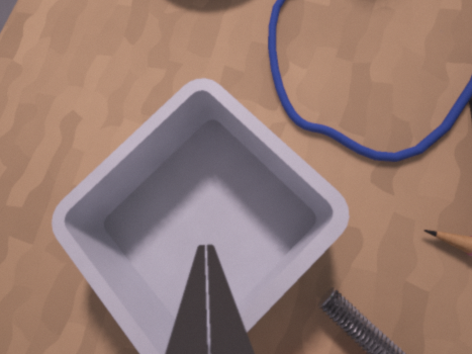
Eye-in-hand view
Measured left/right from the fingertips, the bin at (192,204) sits 0.3 inches left.
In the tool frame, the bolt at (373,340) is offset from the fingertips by 3.8 inches right, 3.1 inches down and 0.5 inches forward.
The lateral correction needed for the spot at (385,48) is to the right.
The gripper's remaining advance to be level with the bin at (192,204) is 3.5 inches.
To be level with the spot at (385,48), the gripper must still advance 5.9 inches.
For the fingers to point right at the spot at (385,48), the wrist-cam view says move up.
